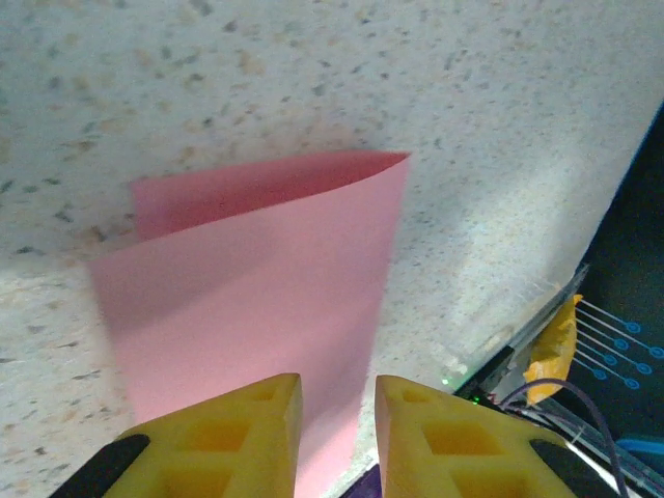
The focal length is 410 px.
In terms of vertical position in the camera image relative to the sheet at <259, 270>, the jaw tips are further down.
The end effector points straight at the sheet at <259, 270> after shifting 2.6 cm to the left and 0.4 cm up.
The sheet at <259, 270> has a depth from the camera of 13.6 cm.
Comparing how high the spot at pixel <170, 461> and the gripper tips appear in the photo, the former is lower.
